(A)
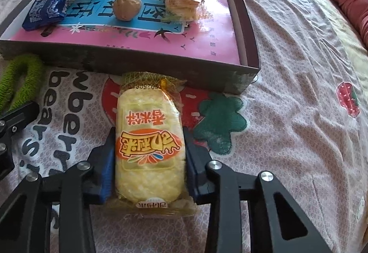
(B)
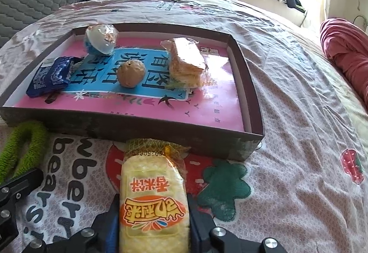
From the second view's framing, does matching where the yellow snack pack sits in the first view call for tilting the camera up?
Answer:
no
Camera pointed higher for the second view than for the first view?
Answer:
yes
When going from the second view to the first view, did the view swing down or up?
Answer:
down
